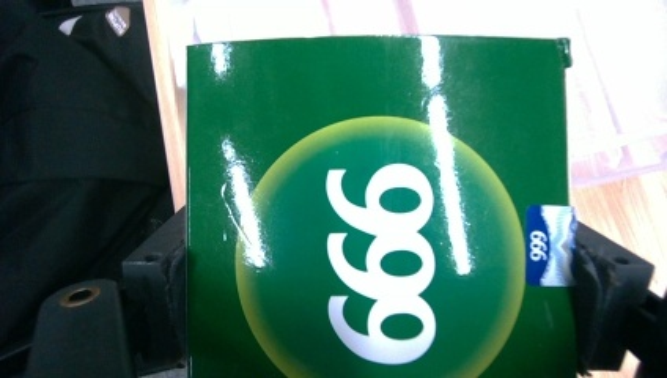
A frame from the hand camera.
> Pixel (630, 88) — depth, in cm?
36.0
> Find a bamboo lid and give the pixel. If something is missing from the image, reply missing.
missing
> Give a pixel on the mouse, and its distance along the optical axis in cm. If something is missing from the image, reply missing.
missing
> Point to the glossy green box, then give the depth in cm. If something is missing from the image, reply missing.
(378, 213), 6.8 cm
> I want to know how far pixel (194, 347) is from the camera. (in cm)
6.9
